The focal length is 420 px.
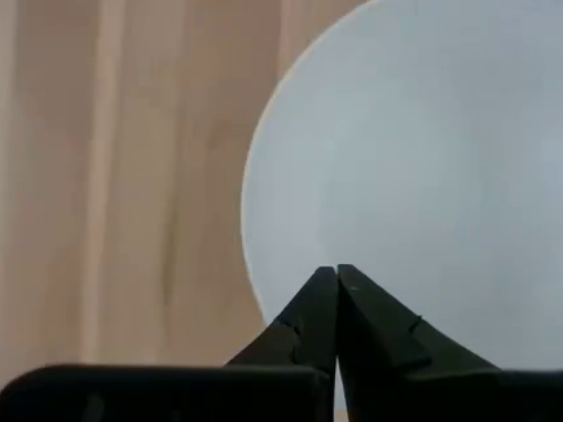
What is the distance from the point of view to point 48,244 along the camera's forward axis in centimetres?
21.5

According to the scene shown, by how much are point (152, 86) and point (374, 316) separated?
0.178 meters

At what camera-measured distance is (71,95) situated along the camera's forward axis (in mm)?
216

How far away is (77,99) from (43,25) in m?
0.043

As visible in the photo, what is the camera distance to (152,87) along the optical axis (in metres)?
0.210

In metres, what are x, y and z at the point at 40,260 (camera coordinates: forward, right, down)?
(0.216, -0.122, 0.025)

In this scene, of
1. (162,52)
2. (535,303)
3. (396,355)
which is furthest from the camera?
(162,52)

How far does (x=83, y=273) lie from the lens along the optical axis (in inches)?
8.37

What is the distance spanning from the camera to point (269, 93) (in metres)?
0.202

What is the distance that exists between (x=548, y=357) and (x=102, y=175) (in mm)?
222

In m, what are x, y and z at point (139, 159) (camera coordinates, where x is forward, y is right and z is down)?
(0.210, -0.070, -0.025)

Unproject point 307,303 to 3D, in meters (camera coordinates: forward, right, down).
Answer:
(0.080, 0.005, 0.018)

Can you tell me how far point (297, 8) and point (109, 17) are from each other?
0.313 feet

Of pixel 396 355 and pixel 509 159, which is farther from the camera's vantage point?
pixel 509 159

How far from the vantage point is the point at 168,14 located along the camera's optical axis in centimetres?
21.0

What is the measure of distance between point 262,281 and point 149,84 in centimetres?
11.2

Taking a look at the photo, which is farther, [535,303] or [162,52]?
[162,52]

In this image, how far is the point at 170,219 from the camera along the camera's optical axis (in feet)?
0.681

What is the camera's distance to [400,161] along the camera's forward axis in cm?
18.6

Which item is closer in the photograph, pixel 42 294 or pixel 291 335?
pixel 291 335

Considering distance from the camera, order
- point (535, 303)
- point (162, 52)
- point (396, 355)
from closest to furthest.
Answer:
point (396, 355)
point (535, 303)
point (162, 52)

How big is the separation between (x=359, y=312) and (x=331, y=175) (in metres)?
0.118

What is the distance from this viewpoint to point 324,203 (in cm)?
19.0
